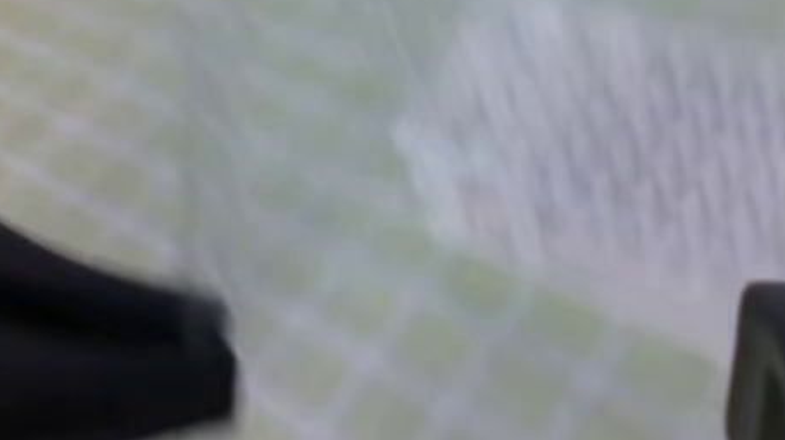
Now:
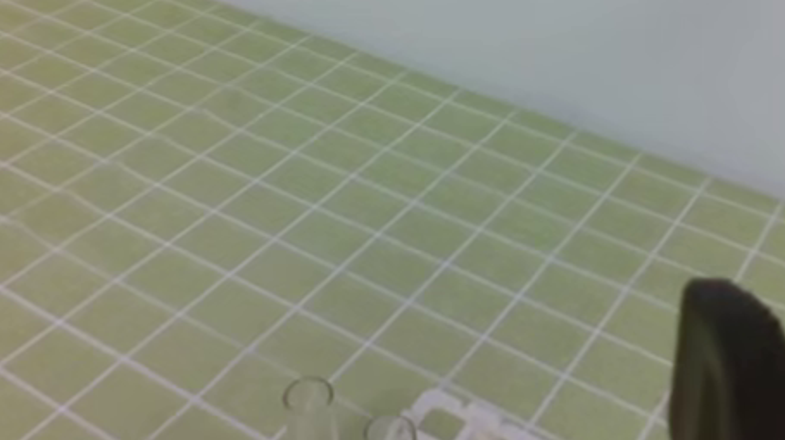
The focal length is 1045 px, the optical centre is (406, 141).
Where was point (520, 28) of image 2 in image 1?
out of view
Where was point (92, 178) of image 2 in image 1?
out of view
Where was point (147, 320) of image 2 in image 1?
[301, 11]
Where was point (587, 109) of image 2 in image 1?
out of view
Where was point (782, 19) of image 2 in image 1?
out of view
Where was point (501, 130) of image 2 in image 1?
out of view
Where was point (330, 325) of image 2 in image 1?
out of view
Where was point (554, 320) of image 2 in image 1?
out of view
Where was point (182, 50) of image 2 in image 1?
out of view
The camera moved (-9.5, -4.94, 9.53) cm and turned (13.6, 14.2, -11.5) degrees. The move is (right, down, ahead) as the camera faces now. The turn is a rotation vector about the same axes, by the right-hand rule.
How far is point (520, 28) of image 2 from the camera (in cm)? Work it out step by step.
Same point in image 1: out of view, so can't triangulate
Depth by eye ≈ 72.7 cm
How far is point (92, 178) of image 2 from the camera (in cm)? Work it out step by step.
Same point in image 1: out of view, so can't triangulate
Depth by eye ≈ 65.9 cm
